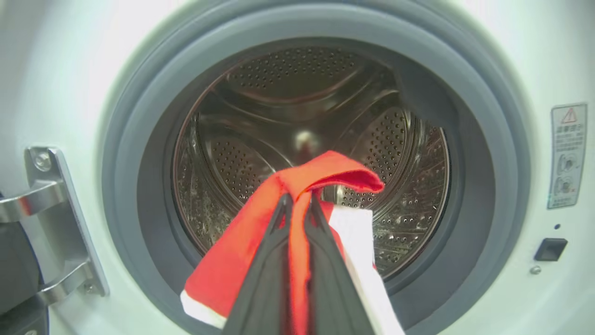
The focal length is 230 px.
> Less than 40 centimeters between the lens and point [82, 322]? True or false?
True
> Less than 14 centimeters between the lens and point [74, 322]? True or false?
False
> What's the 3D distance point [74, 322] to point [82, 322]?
0.8 centimeters
